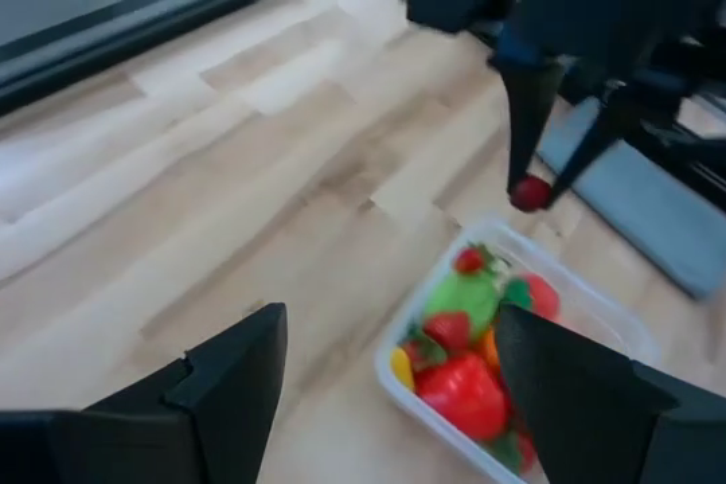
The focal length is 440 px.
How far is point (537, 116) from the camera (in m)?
0.22
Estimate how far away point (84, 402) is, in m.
0.28
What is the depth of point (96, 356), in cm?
29.9
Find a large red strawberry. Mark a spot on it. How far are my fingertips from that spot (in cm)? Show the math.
Where the fingertips would meet: at (393, 322), depth ≈ 11.0 cm
Large red strawberry: at (447, 328), depth ≈ 30.5 cm
Ahead = object depth - fingertip depth = 30.5 - 11.0 = 19.5 cm
Right of the fingertips ≈ 5.6 cm
Down from the fingertips ≈ 3.8 cm
Straight-line distance = √(ahead² + right² + down²) = √(19.5² + 5.6² + 3.8²) = 20.6 cm
